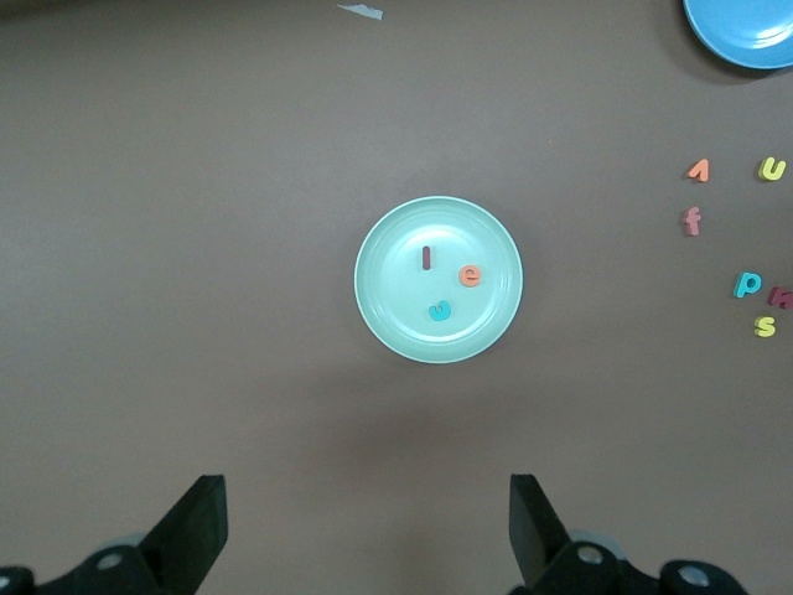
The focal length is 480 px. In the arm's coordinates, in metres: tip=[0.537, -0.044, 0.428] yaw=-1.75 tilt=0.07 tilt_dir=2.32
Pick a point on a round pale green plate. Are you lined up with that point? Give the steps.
Round pale green plate: pixel (400, 294)
Where the gripper would land: (407, 302)
Error right in the image ≈ -0.007 m
Error up in the image ≈ 0.011 m
Image right, in the arm's axes = (cos(yaw), sin(yaw)) = (cos(-1.75), sin(-1.75)) = (-0.178, -0.984)
Image up, in the arm's axes = (-sin(yaw), cos(yaw)) = (0.984, -0.178)
Move = error right × image right + error up × image up = -0.007 × (-0.178, -0.984) + 0.011 × (0.984, -0.178) = (0.012, 0.005) m
Target = tip + move = (0.537, -0.044) + (0.012, 0.005) = (0.549, -0.039) m
Length of the move = √(0.012² + 0.005²) = 0.013 m
Lined up (within 0.02 m)? 0.013 < 0.02, so yes
